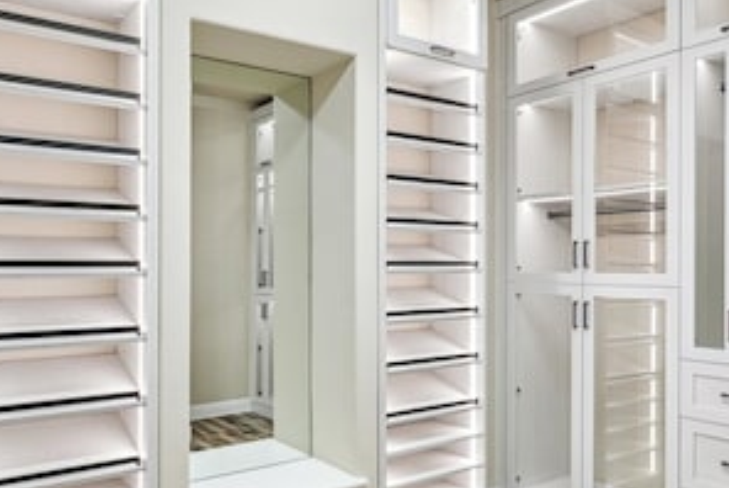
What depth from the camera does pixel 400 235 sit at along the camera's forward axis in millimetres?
3347

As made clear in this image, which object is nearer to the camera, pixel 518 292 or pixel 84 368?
pixel 84 368

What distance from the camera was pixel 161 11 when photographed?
224 cm

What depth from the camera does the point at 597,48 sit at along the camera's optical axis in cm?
363

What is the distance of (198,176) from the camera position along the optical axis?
2.77m

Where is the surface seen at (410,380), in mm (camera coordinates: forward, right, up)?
(3187, 203, -670)

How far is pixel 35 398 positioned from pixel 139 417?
1.15 feet

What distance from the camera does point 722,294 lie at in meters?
2.97

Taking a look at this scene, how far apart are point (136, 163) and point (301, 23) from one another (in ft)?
3.02

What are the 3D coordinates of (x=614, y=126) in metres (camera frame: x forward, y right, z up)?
(3.41, 1.21, 0.57)

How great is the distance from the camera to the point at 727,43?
2.97 metres

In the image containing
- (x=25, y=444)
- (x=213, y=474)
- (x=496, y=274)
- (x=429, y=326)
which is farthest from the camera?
(x=496, y=274)

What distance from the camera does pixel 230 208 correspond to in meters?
2.87

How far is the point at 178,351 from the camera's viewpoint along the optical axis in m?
2.25

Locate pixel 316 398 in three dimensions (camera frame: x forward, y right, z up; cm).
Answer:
(297, -24, -71)

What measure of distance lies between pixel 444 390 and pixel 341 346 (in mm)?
650

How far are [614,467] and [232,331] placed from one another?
208 cm

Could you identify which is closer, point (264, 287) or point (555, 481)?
point (264, 287)

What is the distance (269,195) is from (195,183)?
388 millimetres

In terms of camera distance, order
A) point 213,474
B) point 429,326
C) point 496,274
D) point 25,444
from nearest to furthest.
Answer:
point 25,444 → point 213,474 → point 429,326 → point 496,274

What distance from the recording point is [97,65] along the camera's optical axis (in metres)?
2.33

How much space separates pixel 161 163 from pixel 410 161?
1501mm
